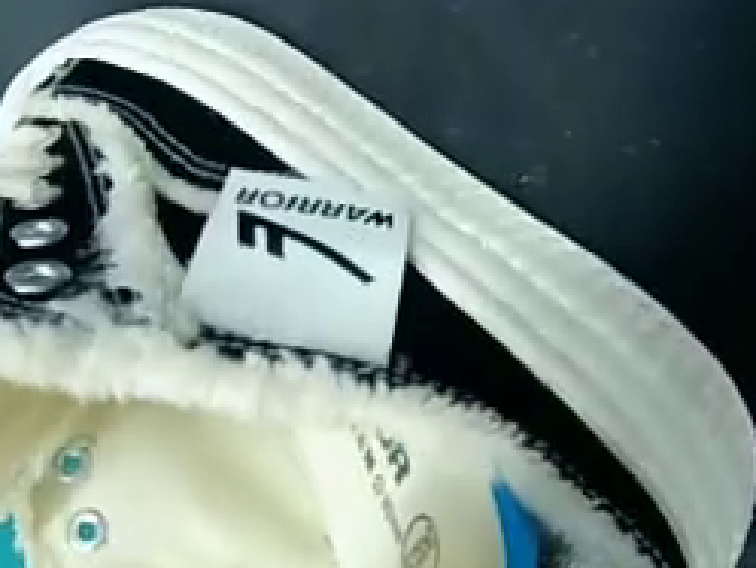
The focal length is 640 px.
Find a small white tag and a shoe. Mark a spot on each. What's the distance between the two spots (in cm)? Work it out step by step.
Small white tag: at (302, 262), depth ≈ 10.5 cm
Shoe: at (186, 466), depth ≈ 14.7 cm
Difference in the image plane ≈ 5.2 cm
Depth difference = 14.7 − 10.5 = 4.2 cm
Straight-line distance = √(difference in the image plane² + depth difference²) = √(5.2² + 4.2²) = 6.7 cm
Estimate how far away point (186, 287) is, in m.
0.10
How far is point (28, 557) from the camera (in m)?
0.14
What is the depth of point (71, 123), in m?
0.14
